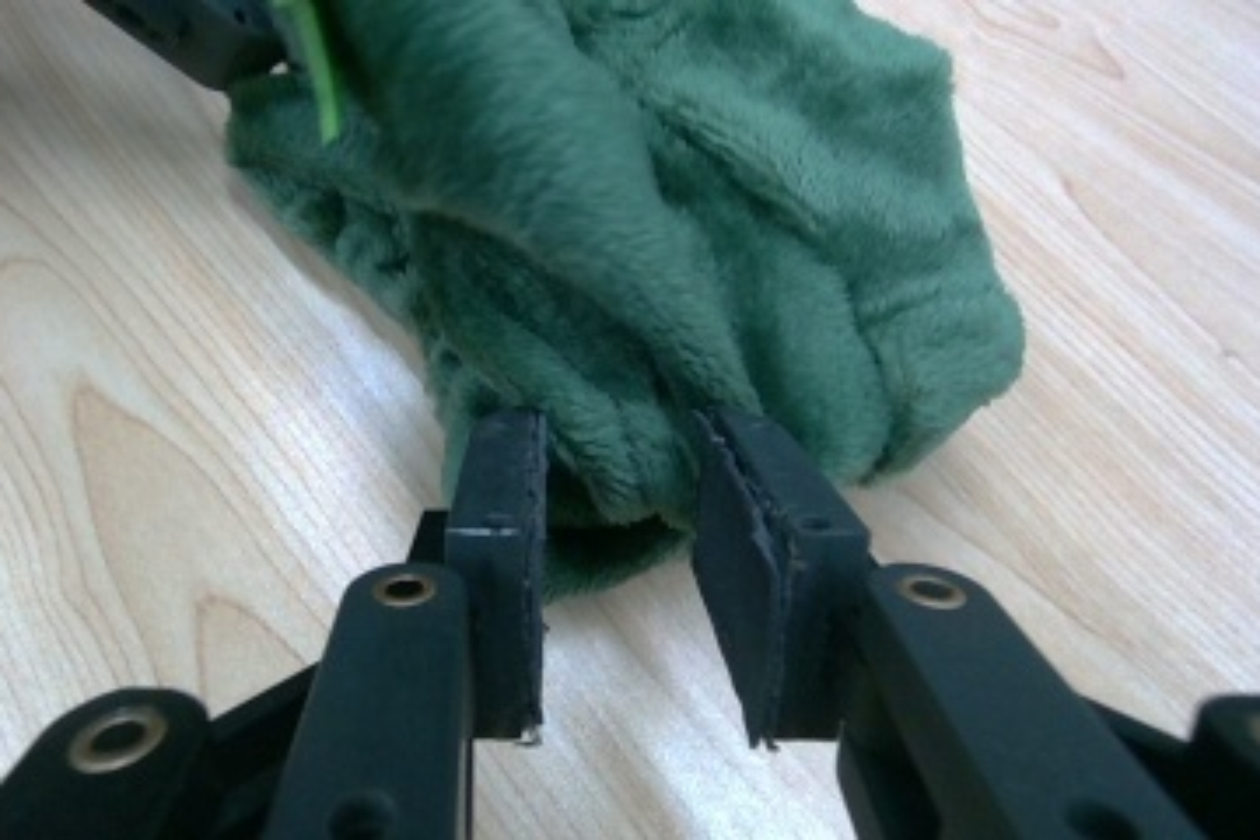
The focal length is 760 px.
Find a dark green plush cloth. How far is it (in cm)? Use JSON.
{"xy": [754, 253], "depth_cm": 12.4}
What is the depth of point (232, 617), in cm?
14.0
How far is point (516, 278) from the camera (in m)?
0.107
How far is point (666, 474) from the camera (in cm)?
10.1
